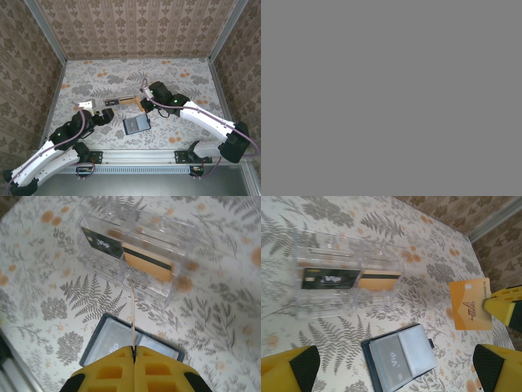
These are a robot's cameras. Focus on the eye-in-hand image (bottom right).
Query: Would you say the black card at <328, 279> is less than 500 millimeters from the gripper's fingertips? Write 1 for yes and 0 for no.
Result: 1
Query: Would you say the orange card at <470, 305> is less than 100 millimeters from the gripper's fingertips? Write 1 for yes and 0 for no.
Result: 0
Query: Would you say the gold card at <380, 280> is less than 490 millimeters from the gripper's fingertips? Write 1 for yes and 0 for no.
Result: 1
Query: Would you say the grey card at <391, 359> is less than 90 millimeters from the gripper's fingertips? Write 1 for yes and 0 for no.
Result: 0
